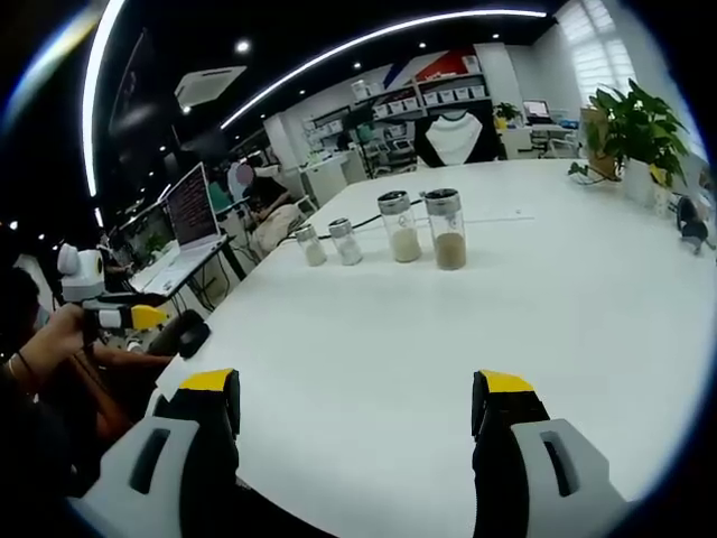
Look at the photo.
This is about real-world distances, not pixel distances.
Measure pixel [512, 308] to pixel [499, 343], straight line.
It's about 0.06 metres.
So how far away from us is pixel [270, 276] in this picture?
0.59 metres, roughly.
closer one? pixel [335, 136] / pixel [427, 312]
Pixel [427, 312] is closer.
